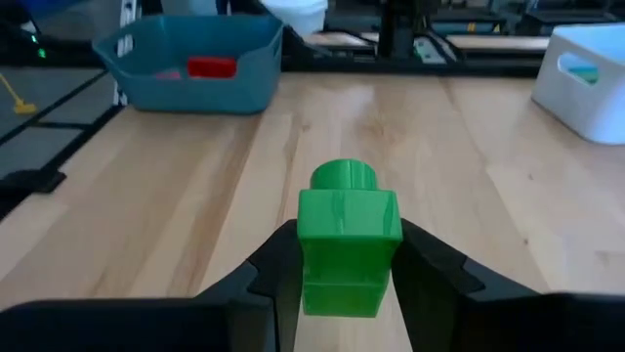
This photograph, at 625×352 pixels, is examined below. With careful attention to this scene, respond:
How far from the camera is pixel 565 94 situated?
0.355 metres

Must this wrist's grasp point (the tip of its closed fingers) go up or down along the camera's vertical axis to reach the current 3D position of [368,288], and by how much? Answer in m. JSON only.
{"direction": "down", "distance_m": 0.018}

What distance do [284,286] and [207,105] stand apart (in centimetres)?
34.3

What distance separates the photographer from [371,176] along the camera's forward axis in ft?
0.364

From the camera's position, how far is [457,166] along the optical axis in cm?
30.8

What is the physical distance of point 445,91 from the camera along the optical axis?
0.431 meters

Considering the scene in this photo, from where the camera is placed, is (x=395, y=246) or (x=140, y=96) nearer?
(x=395, y=246)

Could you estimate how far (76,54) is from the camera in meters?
0.510

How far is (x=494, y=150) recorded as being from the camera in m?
0.328

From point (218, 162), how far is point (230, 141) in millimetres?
38

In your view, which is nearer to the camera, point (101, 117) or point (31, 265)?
point (31, 265)

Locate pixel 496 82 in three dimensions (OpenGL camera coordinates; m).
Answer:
(0.260, 0.137, -0.451)

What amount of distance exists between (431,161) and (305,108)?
16.8cm

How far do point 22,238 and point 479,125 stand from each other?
44.6 centimetres

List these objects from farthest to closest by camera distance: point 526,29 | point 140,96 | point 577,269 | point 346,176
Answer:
point 526,29
point 140,96
point 577,269
point 346,176

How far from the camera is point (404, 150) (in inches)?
12.96

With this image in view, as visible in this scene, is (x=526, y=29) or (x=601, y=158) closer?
(x=601, y=158)

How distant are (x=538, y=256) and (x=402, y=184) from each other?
0.376 ft

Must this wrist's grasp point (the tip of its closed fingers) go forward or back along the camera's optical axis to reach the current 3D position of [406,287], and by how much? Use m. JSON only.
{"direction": "back", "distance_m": 0.023}

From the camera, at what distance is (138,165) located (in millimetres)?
312

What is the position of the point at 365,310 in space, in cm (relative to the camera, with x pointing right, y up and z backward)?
(1.8, -4.8, -11.4)

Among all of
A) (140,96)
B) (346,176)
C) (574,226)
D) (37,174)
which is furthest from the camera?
(140,96)

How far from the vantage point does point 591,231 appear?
0.808 feet

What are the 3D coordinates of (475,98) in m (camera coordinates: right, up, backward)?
(0.211, 0.105, -0.415)

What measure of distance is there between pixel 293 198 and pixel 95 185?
0.185 m

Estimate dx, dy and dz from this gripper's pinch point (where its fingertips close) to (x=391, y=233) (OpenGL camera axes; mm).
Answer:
(11, 3, 21)

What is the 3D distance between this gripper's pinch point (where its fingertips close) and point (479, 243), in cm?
17.5
